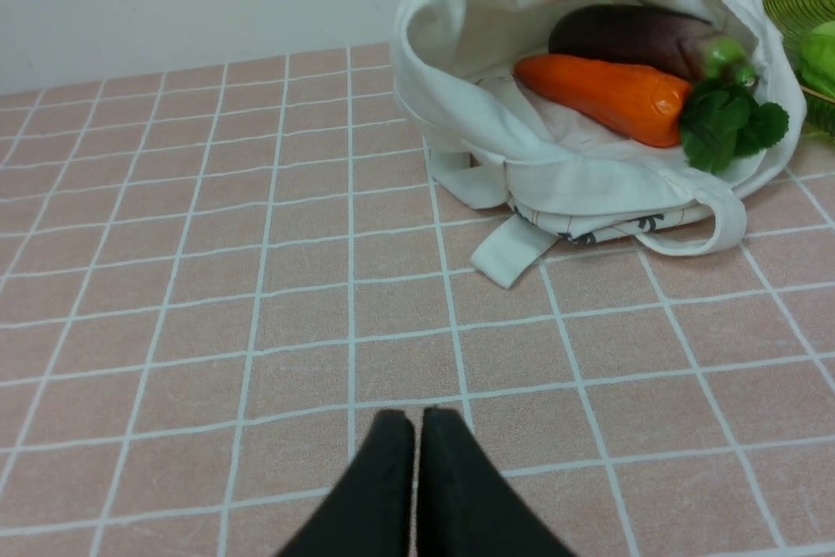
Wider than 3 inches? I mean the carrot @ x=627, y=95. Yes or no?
No.
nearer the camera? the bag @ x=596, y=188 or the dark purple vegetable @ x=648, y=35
The bag.
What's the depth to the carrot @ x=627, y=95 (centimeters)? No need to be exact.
39 centimeters.
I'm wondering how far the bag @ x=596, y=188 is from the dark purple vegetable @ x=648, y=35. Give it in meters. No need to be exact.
0.14 meters.
